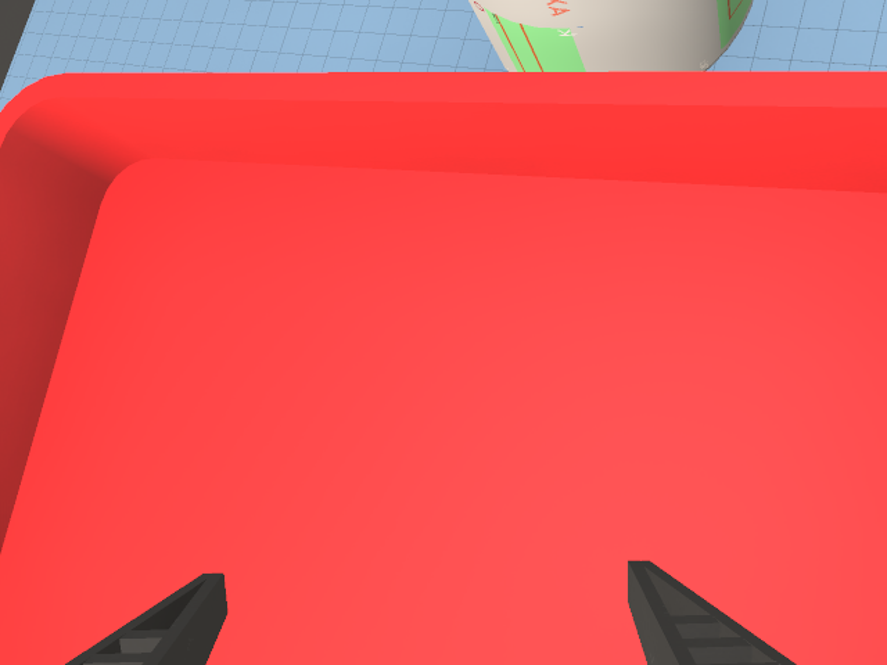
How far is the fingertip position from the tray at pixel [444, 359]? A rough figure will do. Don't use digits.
six centimetres

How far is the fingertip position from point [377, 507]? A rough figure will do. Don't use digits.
five centimetres

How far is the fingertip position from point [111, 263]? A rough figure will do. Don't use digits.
fifteen centimetres

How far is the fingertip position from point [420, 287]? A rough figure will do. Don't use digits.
eight centimetres

